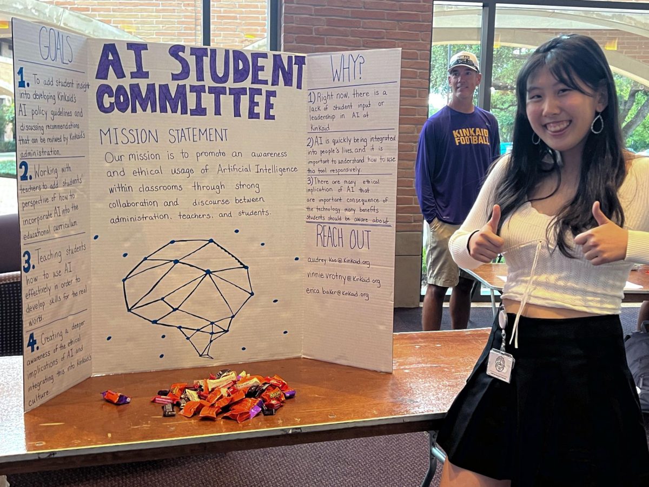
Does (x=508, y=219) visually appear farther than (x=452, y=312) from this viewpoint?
No

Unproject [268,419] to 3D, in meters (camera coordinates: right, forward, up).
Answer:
(-0.13, 1.38, -0.40)

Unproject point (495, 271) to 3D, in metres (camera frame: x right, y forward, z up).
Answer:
(0.87, 3.08, -0.14)

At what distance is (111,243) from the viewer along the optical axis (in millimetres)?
1558

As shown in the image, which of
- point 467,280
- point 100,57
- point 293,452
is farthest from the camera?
point 467,280

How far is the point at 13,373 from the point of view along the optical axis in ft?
5.33

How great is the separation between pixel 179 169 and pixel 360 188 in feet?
1.58

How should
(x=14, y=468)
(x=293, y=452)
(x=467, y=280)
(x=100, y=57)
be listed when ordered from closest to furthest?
(x=14, y=468)
(x=100, y=57)
(x=293, y=452)
(x=467, y=280)

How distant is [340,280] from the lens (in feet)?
5.51

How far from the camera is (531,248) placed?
130cm

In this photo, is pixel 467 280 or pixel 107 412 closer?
pixel 107 412

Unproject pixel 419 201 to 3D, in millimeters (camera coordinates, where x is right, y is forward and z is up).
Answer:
(571, 3604, 254)

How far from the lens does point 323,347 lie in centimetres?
174

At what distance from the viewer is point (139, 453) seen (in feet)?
4.14

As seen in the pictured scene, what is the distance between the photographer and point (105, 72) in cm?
151

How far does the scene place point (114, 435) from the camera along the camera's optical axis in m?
1.28

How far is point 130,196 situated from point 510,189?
0.94 m

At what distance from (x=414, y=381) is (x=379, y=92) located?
2.53 feet

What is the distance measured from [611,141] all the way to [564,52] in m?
0.21

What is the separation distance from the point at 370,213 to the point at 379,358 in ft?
1.31

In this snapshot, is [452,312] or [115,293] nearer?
[115,293]

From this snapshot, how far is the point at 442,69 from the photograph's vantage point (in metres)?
5.05

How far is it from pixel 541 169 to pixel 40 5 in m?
4.20
